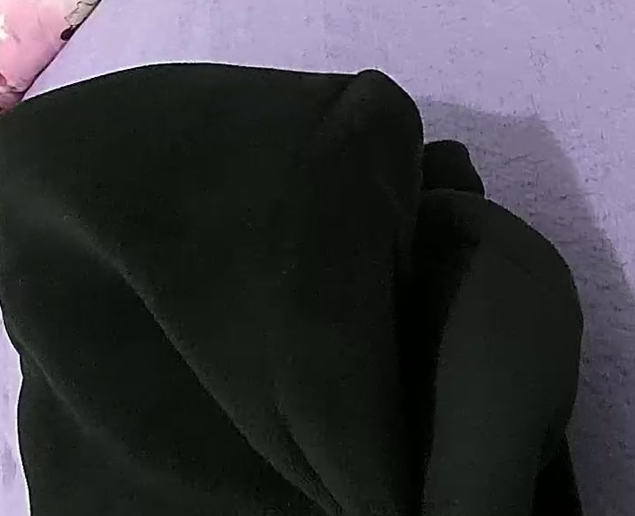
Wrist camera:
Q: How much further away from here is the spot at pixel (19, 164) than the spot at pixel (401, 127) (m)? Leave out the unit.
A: 0.050
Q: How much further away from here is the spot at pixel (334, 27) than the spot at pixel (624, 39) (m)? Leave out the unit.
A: 0.094
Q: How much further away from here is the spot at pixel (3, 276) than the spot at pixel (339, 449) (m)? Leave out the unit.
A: 0.096
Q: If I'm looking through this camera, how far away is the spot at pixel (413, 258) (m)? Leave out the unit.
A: 0.135
